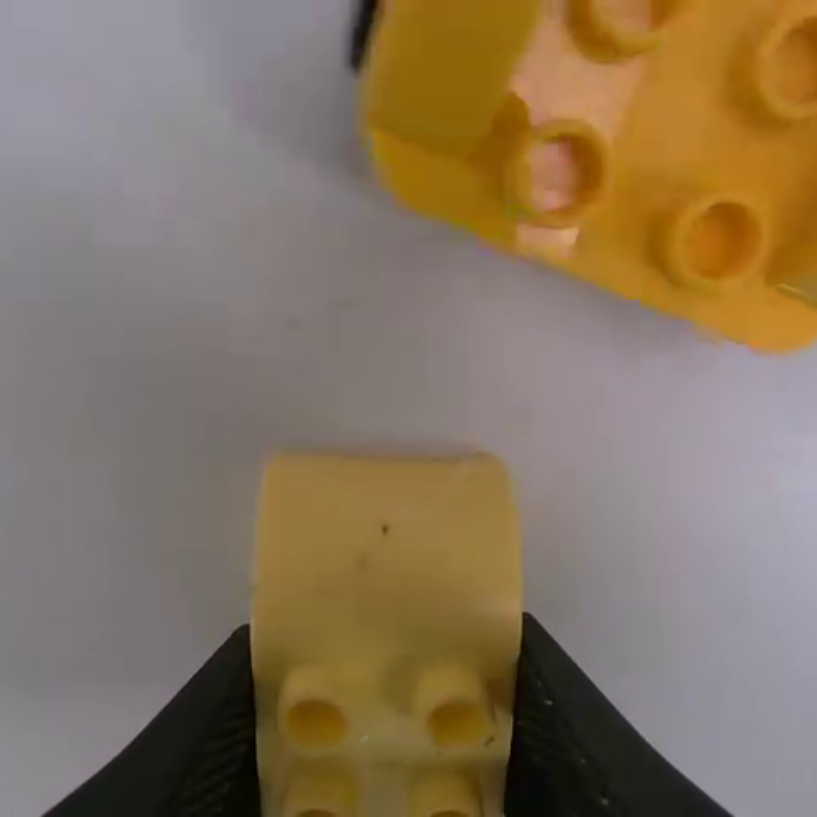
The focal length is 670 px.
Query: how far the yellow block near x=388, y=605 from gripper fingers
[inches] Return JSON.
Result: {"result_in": 1.0}
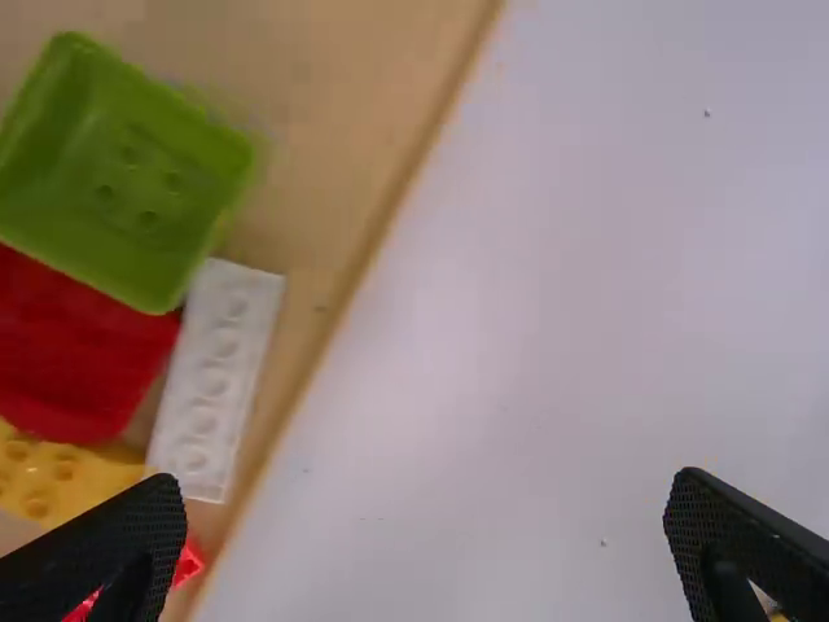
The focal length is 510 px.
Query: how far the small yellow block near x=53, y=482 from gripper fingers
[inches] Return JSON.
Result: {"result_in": 6.4}
